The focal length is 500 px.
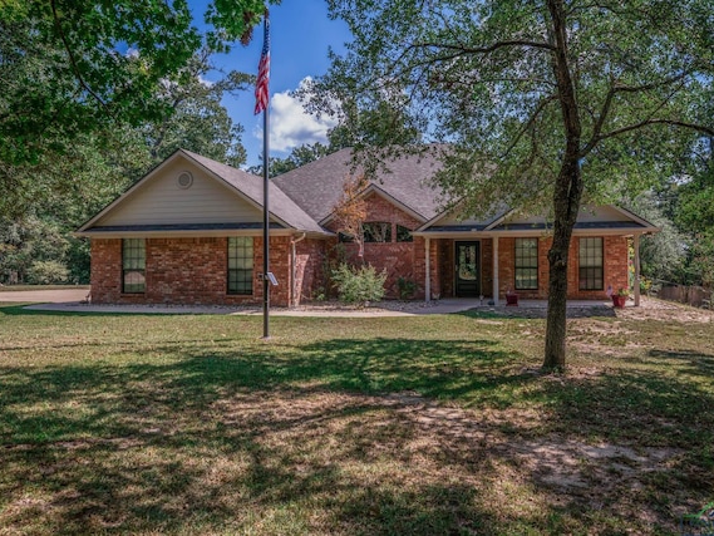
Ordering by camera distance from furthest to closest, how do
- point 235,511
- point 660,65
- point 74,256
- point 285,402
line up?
point 74,256, point 660,65, point 285,402, point 235,511

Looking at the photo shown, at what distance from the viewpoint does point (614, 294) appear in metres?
15.8

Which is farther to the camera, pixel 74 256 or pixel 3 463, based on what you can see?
pixel 74 256

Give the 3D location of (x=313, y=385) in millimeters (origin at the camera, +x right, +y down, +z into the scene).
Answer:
(-565, 1520, 6426)

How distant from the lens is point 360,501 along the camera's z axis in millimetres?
3291

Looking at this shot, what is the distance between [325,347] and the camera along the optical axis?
9.35 m

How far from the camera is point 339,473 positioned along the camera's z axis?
147 inches

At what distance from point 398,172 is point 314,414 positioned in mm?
18383

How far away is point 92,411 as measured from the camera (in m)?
5.25

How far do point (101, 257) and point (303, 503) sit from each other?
17872mm

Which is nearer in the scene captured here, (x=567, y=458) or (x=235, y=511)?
(x=235, y=511)

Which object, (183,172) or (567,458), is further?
(183,172)

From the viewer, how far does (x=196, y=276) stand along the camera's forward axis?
17.7 metres

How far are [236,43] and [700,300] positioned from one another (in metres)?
19.4

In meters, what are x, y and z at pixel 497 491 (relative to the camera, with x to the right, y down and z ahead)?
(0.98, 1.56, 3.46)

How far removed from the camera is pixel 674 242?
26205mm

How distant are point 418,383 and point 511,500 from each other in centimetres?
327

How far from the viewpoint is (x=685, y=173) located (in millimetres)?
8175

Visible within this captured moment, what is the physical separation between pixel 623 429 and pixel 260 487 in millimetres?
3521

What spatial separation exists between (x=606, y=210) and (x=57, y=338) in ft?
51.8

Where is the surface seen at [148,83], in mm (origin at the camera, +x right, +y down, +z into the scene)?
(-2542, -2252, 6118)

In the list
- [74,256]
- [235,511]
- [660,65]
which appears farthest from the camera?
[74,256]

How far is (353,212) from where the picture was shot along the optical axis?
58.6ft
